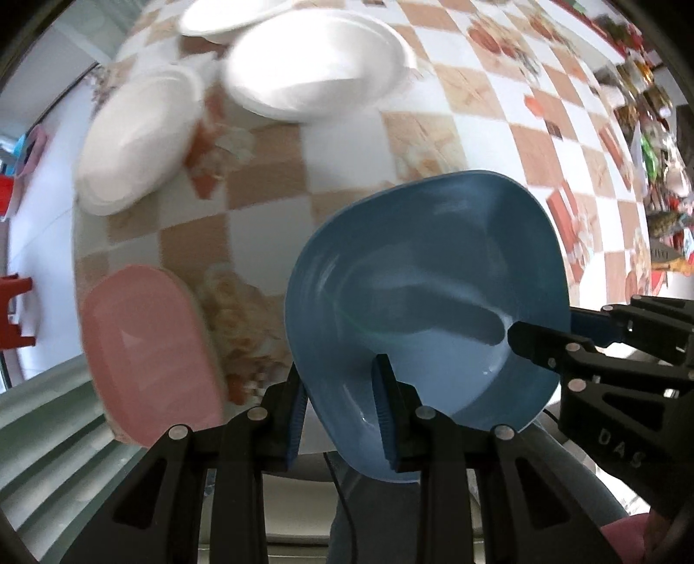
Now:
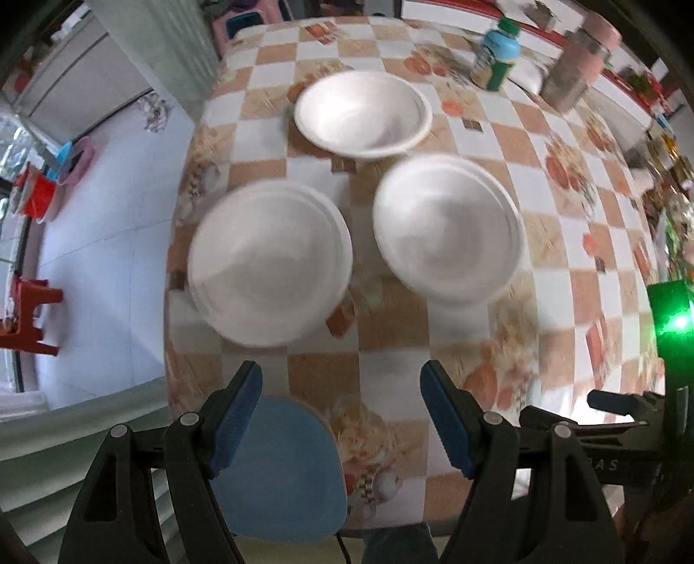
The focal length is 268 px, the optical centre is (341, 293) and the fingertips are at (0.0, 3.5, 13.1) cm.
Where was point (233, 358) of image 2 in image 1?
[114, 247]
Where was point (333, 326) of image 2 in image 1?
[200, 187]
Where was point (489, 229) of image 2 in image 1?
[372, 61]
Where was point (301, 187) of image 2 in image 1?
[169, 68]
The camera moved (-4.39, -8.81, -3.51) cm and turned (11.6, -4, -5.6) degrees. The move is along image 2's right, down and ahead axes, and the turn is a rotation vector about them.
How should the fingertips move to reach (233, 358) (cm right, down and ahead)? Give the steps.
Same point in image 1: (114, 247)
Lens distortion: too large to triangulate
Estimated depth ≈ 23.0 cm
Right of the camera ≈ -10.1 cm
Down from the camera ≈ 6.1 cm
Offset = (right, down, depth) - fingertips = (-10.1, 6.1, 23.0) - (0.0, 3.5, 13.1) = (-10.1, 2.6, 9.9) cm
Between the fingers? no
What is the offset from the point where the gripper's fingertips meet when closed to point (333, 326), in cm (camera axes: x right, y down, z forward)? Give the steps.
Same point in image 1: (200, 187)
Lens distortion: too large to triangulate
Estimated depth ≈ 23.9 cm
Right of the camera = (x - centre x) * depth / focal length = (333 - 341) * 23.9 / 268 = -0.7 cm
Down from the camera = (y - centre y) * depth / focal length = (326 - 293) * 23.9 / 268 = 2.9 cm
Offset = (right, down, depth) - fingertips = (-0.7, 2.9, 23.9) - (0.0, 3.5, 13.1) = (-0.7, -0.6, 10.8) cm
Between the fingers? no
